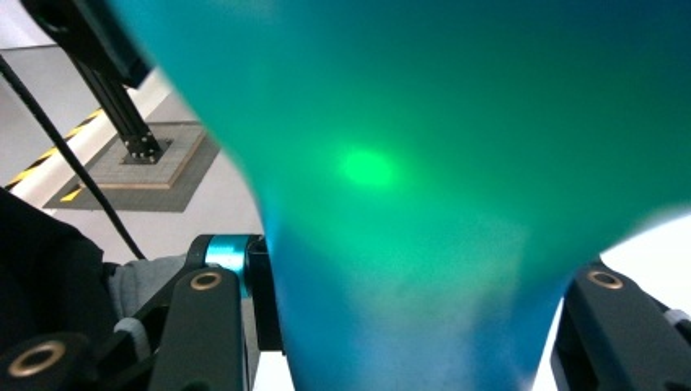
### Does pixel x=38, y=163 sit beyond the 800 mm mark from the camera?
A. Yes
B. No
A

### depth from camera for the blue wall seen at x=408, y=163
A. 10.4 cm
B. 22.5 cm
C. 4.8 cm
C

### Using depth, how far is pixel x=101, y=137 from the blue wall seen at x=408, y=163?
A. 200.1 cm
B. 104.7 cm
A

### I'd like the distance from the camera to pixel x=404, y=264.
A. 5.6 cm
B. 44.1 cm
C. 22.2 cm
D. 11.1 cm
A

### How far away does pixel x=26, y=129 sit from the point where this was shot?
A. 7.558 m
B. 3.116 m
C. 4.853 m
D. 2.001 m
D

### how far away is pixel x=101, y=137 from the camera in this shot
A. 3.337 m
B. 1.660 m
B

